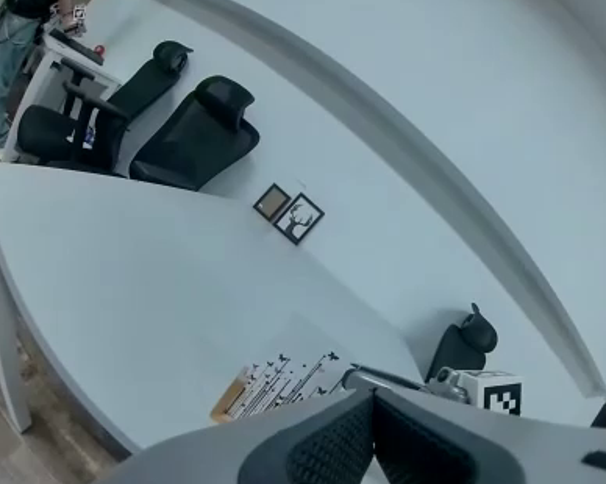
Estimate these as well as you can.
> Give me the depth of the surface at [441, 231]. Use centimetres.
92.9 cm
> Is the surface at [330, 97] at less than 200 cm from the camera? Yes or no?
Yes
> Of the surface at [503, 380] and the surface at [514, 316], which one is farther from the camera?
The surface at [514, 316]
> In terms of depth, which comes first from the camera: the surface at [233, 97] or the surface at [174, 370]?
The surface at [174, 370]
> How far is the surface at [514, 338] from where the picture was taken in centimetres?
84.2 cm
